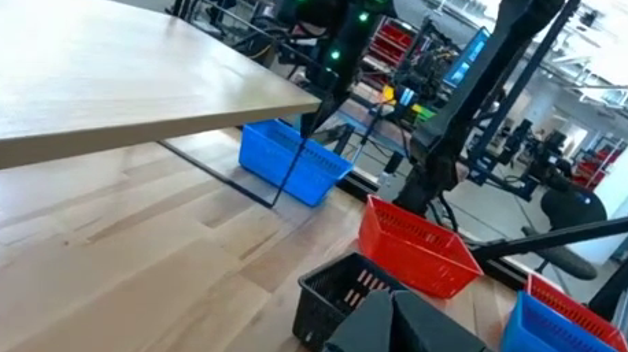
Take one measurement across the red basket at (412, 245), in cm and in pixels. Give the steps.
Physical size ≈ 15.9 cm
Edge pixels: (361, 227), (474, 278)
Apparent size = √((474 - 361)² + (278 - 227)²) = 124 px
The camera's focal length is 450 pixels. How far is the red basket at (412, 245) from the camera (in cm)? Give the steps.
Depth = focal length · physical size / apparent size = 450 · 15.9 / 124 = 57.7 cm
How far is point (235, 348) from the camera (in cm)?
32.7
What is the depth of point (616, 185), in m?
3.350
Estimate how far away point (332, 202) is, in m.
0.687
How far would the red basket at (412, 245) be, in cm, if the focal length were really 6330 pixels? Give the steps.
Depth = focal length · physical size / apparent size = 6330 · 15.9 / 124 = 811.7 cm
